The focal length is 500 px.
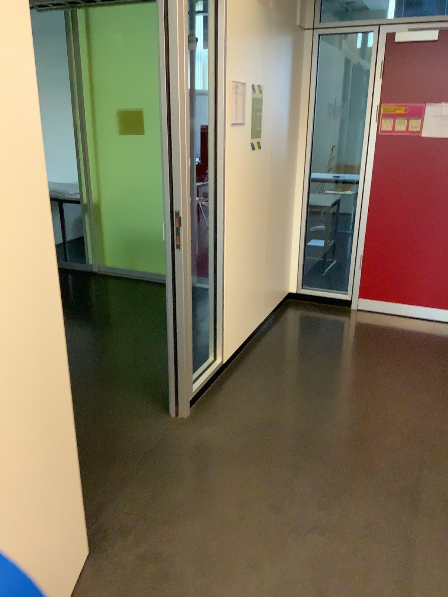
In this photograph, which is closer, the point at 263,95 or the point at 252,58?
the point at 252,58

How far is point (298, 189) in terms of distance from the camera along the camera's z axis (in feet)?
13.3

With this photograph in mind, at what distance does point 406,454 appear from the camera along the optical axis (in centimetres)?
237

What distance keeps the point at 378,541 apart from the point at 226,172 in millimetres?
1898

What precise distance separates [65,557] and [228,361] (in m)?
1.79

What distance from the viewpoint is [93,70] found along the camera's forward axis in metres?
4.54

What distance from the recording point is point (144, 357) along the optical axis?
335 centimetres

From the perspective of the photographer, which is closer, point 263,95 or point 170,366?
point 170,366

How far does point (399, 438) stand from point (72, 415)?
1.68 metres

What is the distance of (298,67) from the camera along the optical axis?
3771mm

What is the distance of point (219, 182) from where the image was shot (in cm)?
268

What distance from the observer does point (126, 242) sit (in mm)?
4961

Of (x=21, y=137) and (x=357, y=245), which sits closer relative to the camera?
(x=21, y=137)

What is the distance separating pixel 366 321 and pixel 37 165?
10.4 feet

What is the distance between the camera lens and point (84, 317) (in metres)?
4.03

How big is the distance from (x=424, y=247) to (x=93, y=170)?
3.14 metres

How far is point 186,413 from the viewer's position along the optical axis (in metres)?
2.69

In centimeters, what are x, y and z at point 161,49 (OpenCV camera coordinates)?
(-26, -104, 211)

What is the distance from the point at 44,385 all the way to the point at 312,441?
4.95 ft

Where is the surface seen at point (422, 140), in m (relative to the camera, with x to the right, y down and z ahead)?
(1.45, -1.11, 3.62)

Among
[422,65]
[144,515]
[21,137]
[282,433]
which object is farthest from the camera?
[422,65]

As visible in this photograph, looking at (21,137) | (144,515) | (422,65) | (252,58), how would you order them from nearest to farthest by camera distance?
(21,137) < (144,515) < (252,58) < (422,65)

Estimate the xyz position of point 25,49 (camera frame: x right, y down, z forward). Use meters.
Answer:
(-0.46, -0.57, 1.16)
